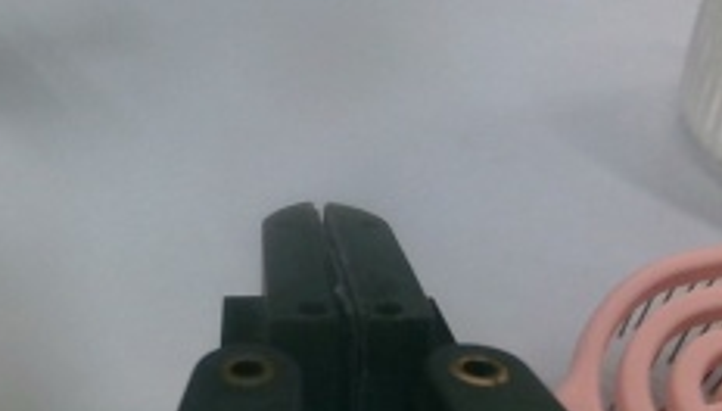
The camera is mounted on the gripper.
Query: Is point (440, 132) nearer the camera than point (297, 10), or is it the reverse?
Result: Looking at point (440, 132) and point (297, 10), the camera sits closer to point (440, 132).
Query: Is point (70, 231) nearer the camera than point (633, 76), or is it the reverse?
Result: Looking at point (70, 231) and point (633, 76), the camera sits closer to point (70, 231).
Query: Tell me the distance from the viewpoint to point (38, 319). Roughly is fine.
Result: The depth of point (38, 319) is 8 in.
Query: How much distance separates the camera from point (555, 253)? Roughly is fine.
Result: Along the camera's viewing axis, point (555, 253) is 9 in out.
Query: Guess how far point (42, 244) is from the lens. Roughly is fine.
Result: Point (42, 244) lies at roughly 9 in from the camera.
